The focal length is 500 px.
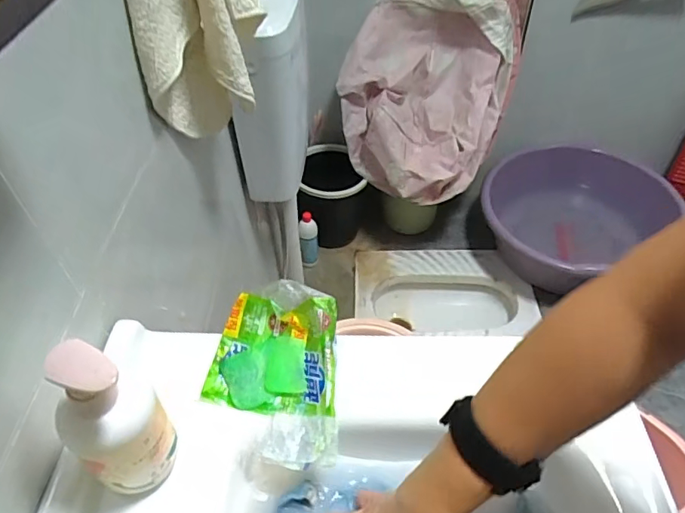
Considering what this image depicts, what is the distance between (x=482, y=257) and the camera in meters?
1.623

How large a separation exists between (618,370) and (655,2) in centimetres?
139.2

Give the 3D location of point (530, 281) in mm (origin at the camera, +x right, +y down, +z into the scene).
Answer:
(581, 76, 1550)

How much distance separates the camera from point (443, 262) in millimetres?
1641

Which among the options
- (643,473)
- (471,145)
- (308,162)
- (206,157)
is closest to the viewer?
(643,473)

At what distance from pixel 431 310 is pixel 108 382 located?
56.49 inches

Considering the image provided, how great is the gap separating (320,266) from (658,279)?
4.640 ft

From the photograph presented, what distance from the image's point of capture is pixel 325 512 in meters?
0.420

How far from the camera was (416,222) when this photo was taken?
1715 mm

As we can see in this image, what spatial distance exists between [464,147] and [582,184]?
1.761 feet

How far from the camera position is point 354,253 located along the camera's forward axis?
5.562ft

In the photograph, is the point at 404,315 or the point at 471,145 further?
the point at 404,315

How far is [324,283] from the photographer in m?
1.672

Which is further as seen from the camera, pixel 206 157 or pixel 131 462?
pixel 206 157

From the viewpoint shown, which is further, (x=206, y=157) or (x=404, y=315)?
(x=404, y=315)

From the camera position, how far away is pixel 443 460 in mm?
324

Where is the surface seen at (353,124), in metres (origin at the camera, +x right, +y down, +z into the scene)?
(0.032, -0.391, 1.493)

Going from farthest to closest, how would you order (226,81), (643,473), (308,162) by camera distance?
(308,162)
(226,81)
(643,473)

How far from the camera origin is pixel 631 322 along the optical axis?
10.49 inches

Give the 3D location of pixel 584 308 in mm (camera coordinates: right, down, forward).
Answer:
(135, 29, 282)

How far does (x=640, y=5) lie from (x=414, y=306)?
1.033 metres

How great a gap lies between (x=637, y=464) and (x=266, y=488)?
1.001 ft

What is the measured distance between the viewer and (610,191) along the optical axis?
169.7 cm
